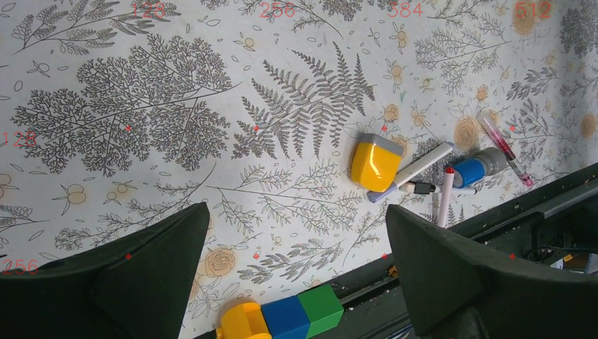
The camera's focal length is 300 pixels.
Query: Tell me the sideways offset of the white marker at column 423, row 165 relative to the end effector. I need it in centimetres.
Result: right: 13.8
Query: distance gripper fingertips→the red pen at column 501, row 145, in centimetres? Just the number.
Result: 35.5
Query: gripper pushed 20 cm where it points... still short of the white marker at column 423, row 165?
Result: no
